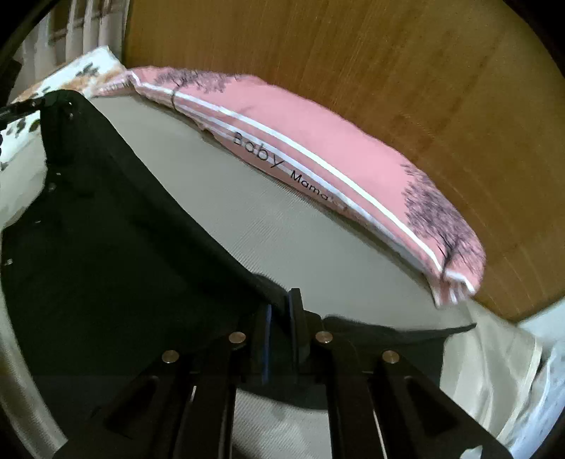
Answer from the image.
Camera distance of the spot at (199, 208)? Somewhere near 268 mm.
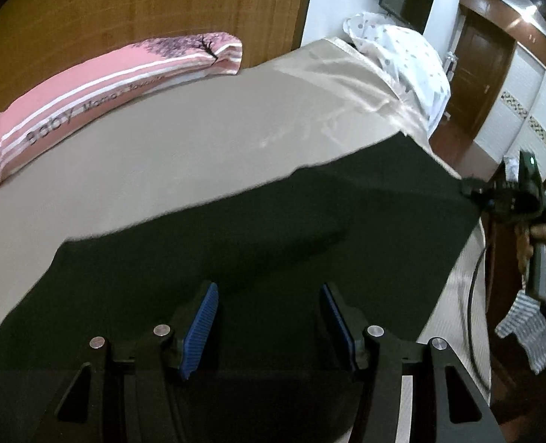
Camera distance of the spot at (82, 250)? Somewhere near 146 mm.
